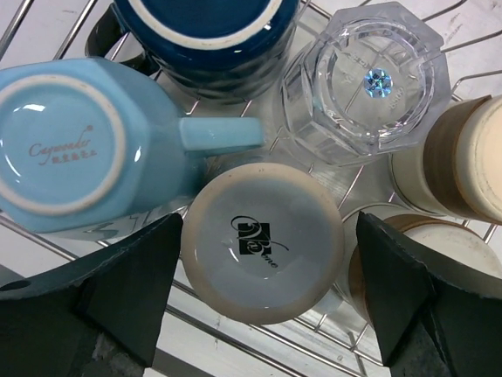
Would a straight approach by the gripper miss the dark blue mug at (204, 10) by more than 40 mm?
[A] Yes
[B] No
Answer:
[A] Yes
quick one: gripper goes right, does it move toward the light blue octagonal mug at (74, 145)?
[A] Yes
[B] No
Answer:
[B] No
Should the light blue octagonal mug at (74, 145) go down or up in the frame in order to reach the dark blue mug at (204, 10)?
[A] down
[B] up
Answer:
[B] up
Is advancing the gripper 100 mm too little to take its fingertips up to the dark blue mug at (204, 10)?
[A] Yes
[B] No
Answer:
[B] No
